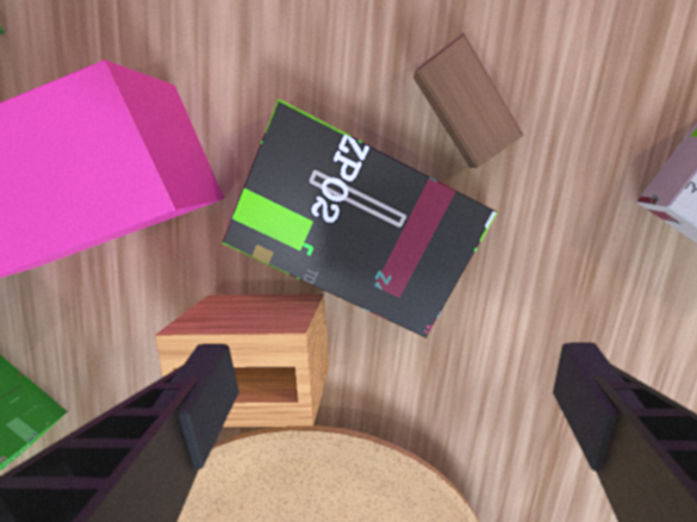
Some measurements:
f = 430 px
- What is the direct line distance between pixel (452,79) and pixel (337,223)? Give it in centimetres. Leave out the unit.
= 7.8
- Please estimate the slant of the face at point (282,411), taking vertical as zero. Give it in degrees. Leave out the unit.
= 90
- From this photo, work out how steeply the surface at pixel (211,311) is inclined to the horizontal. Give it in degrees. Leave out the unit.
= 90
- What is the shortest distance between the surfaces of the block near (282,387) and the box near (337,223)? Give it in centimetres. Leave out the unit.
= 0.8
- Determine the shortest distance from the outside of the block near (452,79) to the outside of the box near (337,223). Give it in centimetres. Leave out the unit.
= 1.2
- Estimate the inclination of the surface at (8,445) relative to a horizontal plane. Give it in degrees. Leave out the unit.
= 90
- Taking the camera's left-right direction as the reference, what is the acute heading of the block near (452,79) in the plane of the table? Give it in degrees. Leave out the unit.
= 54
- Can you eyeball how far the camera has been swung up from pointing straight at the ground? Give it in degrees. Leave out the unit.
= 14
